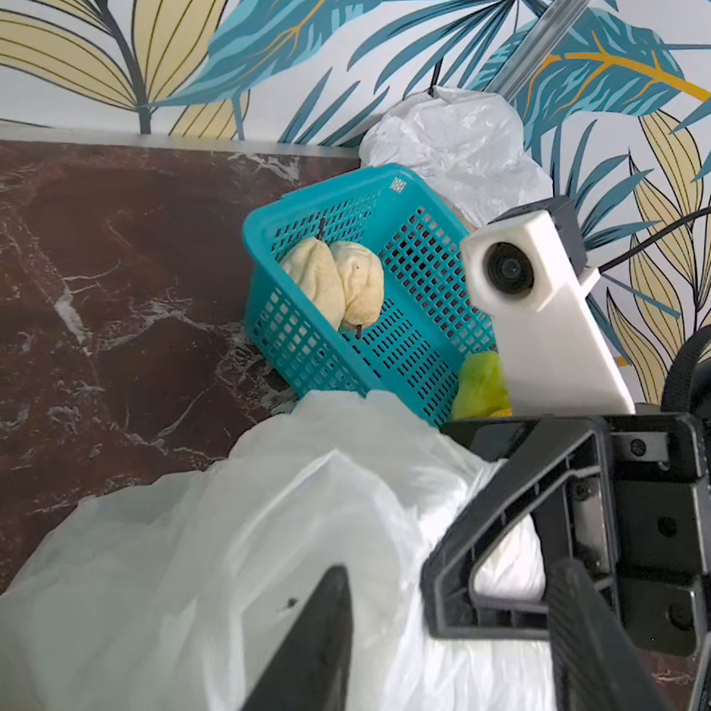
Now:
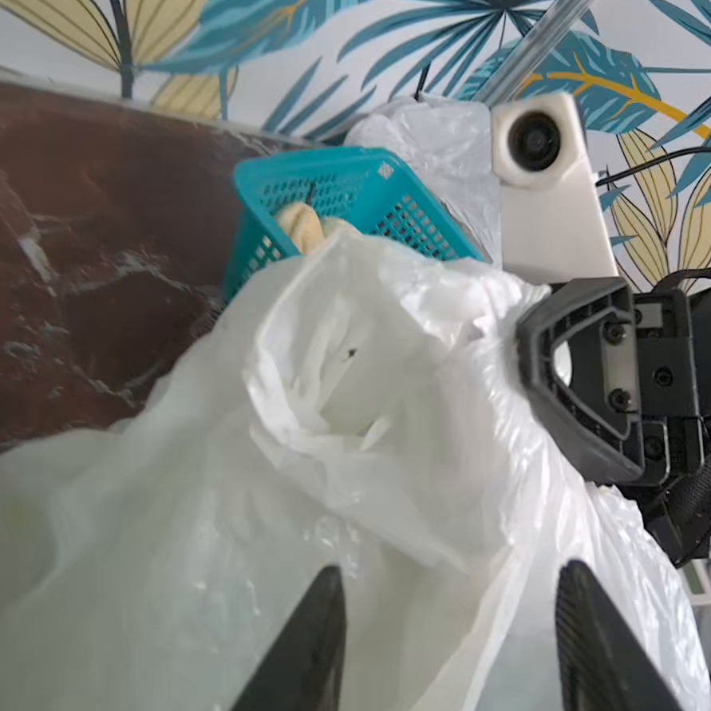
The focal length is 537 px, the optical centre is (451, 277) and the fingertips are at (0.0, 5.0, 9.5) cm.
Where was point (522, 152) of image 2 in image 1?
[498, 277]
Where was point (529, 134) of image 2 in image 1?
[504, 261]
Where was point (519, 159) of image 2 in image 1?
[495, 285]
